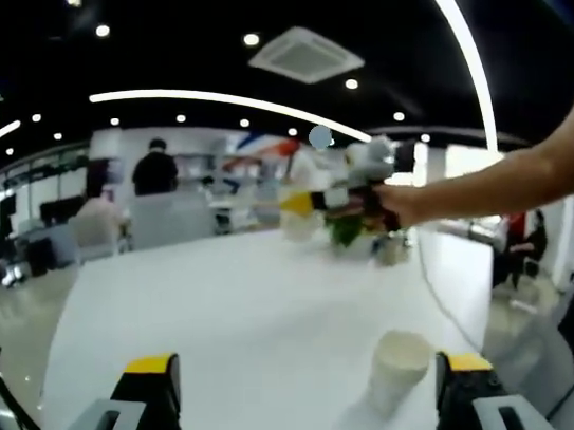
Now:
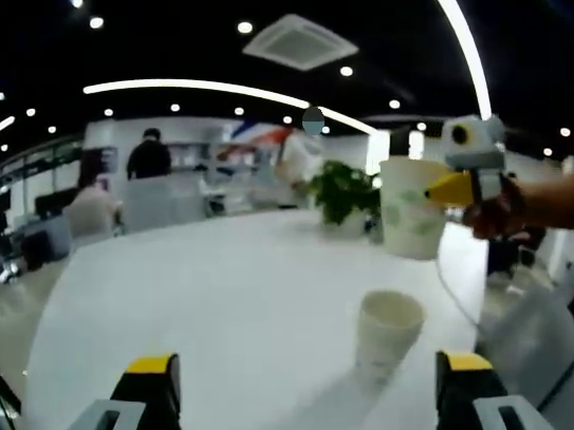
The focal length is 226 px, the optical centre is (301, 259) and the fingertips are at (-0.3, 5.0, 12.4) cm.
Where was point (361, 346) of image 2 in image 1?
[368, 370]
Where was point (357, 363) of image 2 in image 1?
[366, 388]
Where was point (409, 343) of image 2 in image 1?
[416, 381]
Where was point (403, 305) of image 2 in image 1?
[414, 342]
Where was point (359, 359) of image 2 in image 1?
[367, 383]
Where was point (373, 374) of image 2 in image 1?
[381, 399]
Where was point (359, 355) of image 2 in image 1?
[367, 379]
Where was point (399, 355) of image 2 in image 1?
[406, 390]
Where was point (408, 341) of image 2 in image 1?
[415, 380]
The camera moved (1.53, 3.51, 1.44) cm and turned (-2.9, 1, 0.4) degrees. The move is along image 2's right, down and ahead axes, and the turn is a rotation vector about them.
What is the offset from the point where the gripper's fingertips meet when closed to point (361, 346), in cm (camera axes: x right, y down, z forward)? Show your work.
Match in image 1: (368, 370)
Lens distortion: too large to triangulate
Depth by eye ≈ 22.7 cm
Right of the camera ≈ 6.5 cm
Down from the camera ≈ 9.5 cm
Offset = (right, down, depth) − fingertips = (6.5, 9.5, 22.7) − (-0.3, 5.0, 12.4) = (6.8, 4.5, 10.3) cm
Between the fingers? no
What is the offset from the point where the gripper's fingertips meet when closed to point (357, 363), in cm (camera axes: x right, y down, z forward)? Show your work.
Match in image 1: (366, 388)
Lens distortion: too large to triangulate
Depth by eye ≈ 25.3 cm
Right of the camera ≈ 7.0 cm
Down from the camera ≈ 13.0 cm
Offset = (right, down, depth) − fingertips = (7.0, 13.0, 25.3) − (-0.3, 5.0, 12.4) = (7.3, 8.0, 12.9) cm
Between the fingers? no
